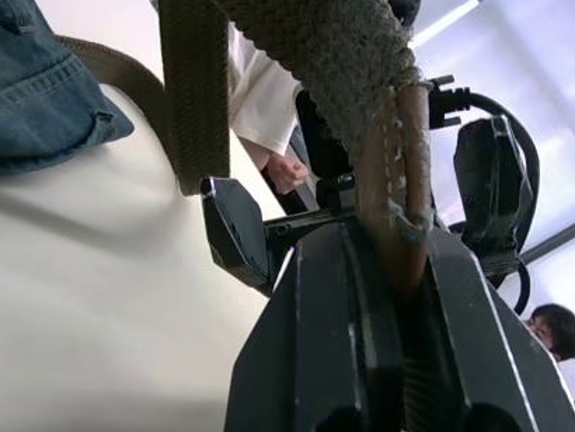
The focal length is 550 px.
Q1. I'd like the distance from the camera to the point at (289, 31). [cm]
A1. Looks like 9.5 centimeters.

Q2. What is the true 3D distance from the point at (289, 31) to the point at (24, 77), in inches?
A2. Roughly 10.6 inches in a straight line.

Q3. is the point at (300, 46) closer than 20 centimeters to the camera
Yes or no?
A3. yes

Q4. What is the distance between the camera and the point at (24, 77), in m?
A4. Depth: 0.315 meters.

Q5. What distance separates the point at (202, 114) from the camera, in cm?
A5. Its depth is about 16.8 centimeters.

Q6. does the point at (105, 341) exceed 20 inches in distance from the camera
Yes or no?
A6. no

